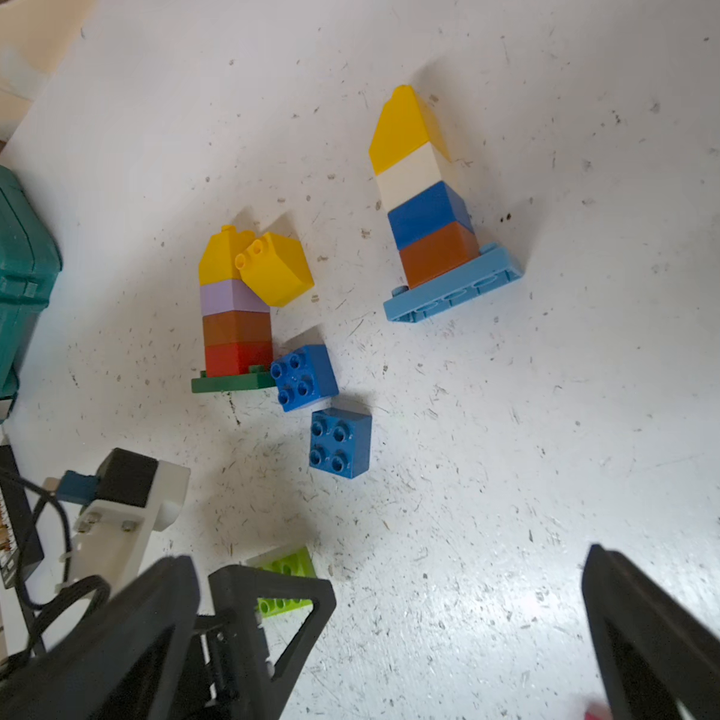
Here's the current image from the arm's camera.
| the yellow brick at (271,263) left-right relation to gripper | left |
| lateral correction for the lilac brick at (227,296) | left |
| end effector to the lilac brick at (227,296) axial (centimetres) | 19 |
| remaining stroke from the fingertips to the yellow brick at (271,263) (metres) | 0.18 |
